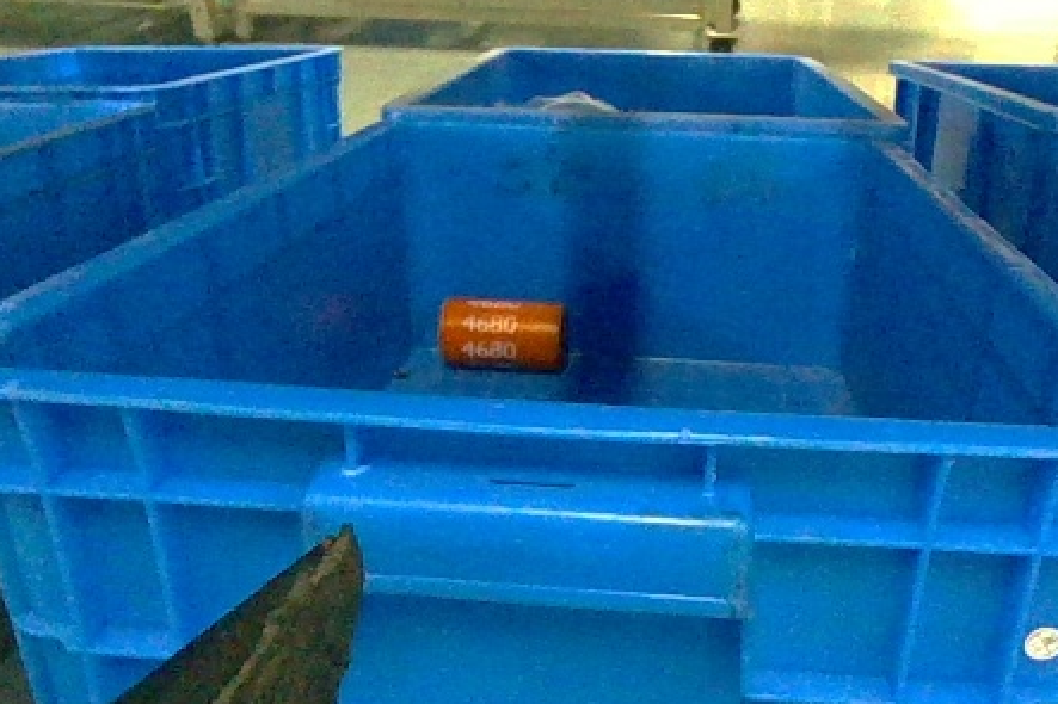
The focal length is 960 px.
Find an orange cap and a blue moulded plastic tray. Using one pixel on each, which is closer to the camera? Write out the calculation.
Orange cap: pixel (486, 332), depth ≈ 60.0 cm
Blue moulded plastic tray: pixel (760, 581), depth ≈ 23.2 cm
Compare the depths: 23.2 < 60.0
Answer: blue moulded plastic tray
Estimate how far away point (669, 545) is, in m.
0.215
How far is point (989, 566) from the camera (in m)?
0.231
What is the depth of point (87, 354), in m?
0.292
